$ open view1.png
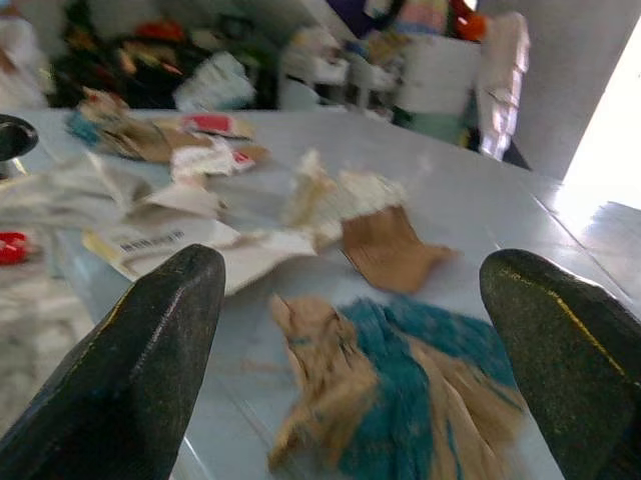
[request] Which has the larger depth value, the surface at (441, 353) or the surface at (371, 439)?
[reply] The surface at (441, 353).
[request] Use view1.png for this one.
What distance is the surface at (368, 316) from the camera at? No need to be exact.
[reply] Roughly 23 centimetres.
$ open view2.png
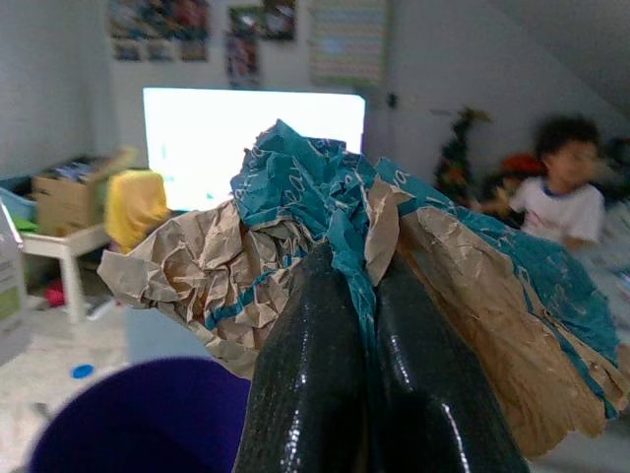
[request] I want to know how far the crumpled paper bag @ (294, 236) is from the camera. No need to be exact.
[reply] Roughly 12 centimetres.
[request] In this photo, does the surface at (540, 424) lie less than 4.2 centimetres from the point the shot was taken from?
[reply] No.
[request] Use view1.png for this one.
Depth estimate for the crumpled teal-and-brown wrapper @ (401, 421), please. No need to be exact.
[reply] Roughly 17 centimetres.
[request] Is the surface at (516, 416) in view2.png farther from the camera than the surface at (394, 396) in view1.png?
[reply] No.
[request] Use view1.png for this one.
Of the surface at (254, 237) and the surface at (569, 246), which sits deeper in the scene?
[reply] The surface at (569, 246).
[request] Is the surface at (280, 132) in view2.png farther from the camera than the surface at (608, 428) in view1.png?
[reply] Yes.
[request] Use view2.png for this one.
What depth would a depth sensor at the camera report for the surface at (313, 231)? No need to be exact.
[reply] Roughly 11 centimetres.
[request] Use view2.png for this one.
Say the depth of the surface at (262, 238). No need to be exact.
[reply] Roughly 12 centimetres.
